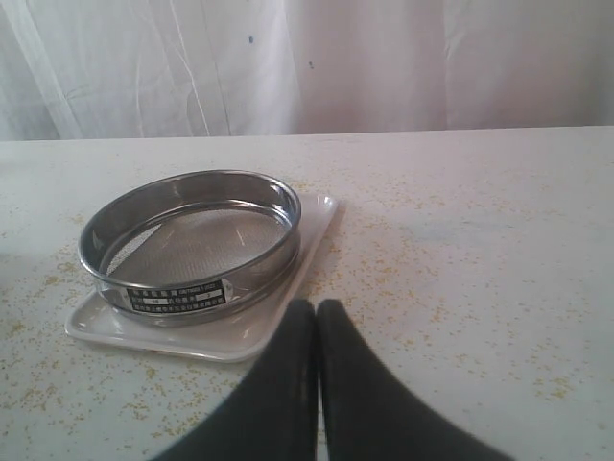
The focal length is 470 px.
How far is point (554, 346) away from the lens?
333 millimetres

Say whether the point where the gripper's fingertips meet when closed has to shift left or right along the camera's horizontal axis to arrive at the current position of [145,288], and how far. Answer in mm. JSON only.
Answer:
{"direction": "left", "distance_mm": 128}

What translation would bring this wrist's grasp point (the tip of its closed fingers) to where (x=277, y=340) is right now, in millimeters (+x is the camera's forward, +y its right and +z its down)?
(-25, -7, -8)

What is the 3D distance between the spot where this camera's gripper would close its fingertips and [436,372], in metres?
0.238

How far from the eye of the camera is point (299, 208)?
1.483ft

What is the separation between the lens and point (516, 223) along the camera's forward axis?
0.466 m

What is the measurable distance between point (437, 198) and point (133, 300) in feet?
1.086

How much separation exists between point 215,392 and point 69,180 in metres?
0.509

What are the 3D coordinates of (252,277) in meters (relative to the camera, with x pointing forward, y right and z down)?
(0.394, -0.044, 0.055)

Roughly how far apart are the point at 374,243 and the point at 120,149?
0.528 meters

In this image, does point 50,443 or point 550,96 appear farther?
point 550,96

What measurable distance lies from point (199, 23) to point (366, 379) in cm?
77.6

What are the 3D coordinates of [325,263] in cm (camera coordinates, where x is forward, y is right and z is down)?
(45.0, 1.9, 5.0)

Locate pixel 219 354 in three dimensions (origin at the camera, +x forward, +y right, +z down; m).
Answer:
(0.362, -0.066, 0.110)

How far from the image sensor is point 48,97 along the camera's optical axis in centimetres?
95.0

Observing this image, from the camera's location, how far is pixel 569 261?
0.407m

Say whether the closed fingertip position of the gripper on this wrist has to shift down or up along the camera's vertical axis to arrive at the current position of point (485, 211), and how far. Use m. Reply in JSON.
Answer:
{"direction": "up", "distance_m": 0.033}

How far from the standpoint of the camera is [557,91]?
0.648 meters

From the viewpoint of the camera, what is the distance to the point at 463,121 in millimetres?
707

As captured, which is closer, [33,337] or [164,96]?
[33,337]

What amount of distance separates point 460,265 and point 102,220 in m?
0.341

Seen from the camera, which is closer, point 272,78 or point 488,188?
point 488,188

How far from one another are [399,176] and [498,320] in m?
0.258

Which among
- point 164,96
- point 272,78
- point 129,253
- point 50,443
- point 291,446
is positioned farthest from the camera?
point 164,96

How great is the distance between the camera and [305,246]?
47.4cm

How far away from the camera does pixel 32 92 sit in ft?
3.135

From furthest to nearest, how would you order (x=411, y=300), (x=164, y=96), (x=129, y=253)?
(x=164, y=96) → (x=129, y=253) → (x=411, y=300)
